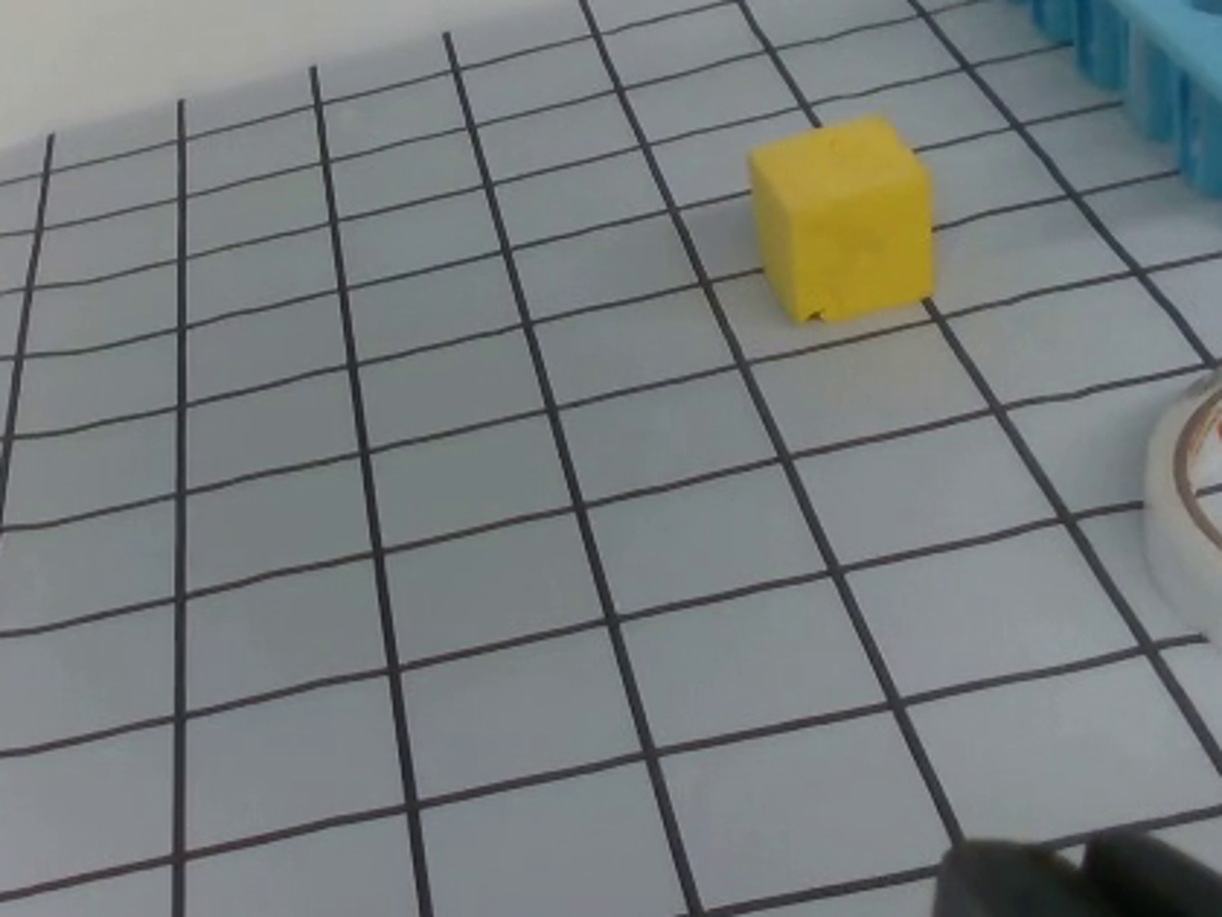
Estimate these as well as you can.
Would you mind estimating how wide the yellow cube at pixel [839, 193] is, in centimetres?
My estimate is 4.3 cm.
